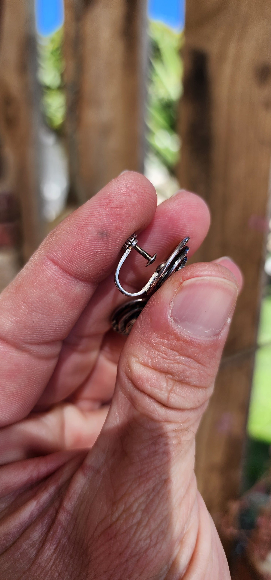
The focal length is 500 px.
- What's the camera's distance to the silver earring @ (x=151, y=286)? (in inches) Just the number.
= 4.5
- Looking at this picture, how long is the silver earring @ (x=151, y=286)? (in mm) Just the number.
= 27
